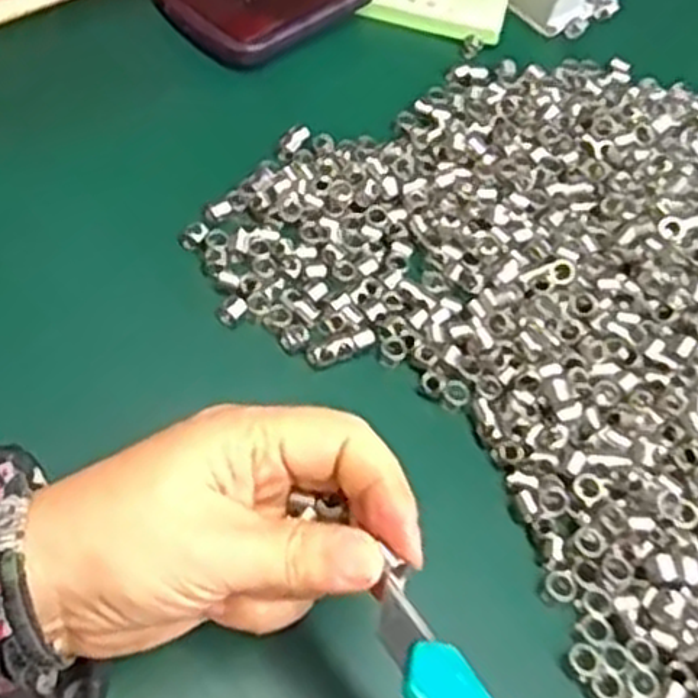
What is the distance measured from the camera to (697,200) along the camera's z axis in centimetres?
46.8

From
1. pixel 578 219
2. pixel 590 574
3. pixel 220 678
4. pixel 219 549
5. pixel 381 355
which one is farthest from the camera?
pixel 578 219

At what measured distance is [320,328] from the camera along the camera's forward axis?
0.41m

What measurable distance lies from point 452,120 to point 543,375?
14.5cm

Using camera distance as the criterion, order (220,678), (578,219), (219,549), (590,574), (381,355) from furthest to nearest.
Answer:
(578,219) → (381,355) → (590,574) → (220,678) → (219,549)

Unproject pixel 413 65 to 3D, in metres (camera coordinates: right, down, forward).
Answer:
(0.034, -0.148, 0.522)

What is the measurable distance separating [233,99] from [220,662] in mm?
273

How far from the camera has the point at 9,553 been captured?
0.898 feet

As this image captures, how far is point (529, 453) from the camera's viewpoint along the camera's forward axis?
0.39 m

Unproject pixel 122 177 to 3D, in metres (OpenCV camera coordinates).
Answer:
(-0.104, -0.079, 0.451)

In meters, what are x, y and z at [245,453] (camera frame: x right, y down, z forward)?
(-0.030, 0.030, 0.293)

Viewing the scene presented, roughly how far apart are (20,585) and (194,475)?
56 mm

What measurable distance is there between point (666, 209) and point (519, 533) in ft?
0.56

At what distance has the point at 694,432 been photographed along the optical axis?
1.294 ft

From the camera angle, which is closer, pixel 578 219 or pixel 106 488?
pixel 106 488

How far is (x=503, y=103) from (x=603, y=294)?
0.12m

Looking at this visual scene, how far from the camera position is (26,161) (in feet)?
1.44

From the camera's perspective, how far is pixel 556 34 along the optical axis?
56.0 cm

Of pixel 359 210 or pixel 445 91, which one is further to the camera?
pixel 445 91

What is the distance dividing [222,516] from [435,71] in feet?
1.04

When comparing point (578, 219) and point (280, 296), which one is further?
point (578, 219)

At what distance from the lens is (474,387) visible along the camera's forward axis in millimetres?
408

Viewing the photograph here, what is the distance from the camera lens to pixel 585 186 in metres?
0.47
